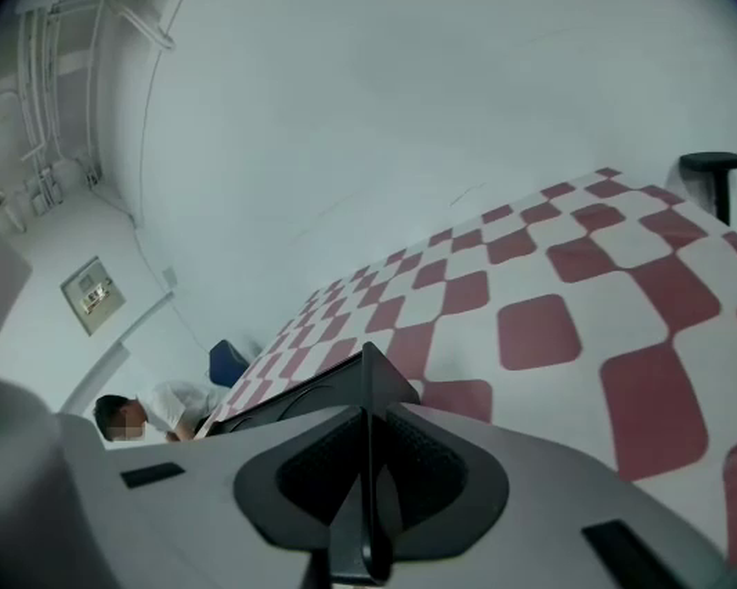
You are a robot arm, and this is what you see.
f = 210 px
Query: Give me the difference in range between pixel column 466, row 234 and pixel column 560, row 217, the first being farther. In inches, please.
Result: 6.3 inches
Query: pixel column 481, row 343 or pixel column 284, row 123 nearer to camera
Result: pixel column 481, row 343
Query: How far would I have to move to get from pixel column 469, row 224 to pixel column 425, row 336 in a straight line (inches)?
Result: 12.9 inches
